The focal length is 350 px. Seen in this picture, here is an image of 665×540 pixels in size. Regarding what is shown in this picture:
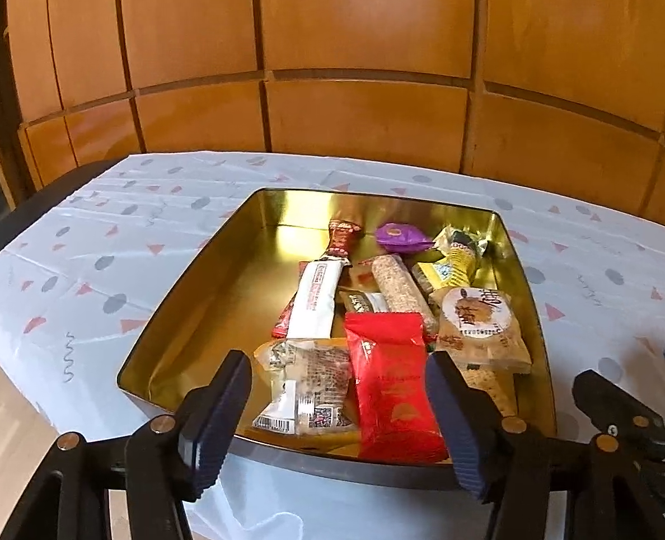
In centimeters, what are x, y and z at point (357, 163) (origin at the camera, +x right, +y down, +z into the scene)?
(4.4, -18.4, 57.3)

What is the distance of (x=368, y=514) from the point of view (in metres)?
0.174

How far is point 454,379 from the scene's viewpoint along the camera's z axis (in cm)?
9.3

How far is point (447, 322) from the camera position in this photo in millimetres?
243

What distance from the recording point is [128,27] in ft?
1.804

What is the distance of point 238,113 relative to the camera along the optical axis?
631 millimetres

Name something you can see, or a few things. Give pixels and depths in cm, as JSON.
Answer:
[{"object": "gold tin", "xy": [211, 275], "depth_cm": 31.1}, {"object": "red packet", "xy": [393, 388], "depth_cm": 20.9}, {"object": "table", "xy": [65, 253], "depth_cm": 41.3}]

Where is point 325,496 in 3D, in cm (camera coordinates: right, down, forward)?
(-0.5, 14.4, 18.6)

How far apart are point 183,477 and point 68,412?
0.266 m

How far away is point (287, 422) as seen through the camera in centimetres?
19.7

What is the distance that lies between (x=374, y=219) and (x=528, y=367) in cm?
23.3

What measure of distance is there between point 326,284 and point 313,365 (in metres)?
0.087

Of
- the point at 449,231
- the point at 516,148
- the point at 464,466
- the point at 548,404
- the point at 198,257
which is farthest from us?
the point at 516,148

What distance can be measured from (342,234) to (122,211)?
0.391 m

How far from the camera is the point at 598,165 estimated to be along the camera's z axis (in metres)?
0.461

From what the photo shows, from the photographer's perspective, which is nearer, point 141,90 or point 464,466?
point 464,466

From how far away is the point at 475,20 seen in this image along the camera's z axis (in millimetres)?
402

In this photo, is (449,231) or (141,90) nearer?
(449,231)
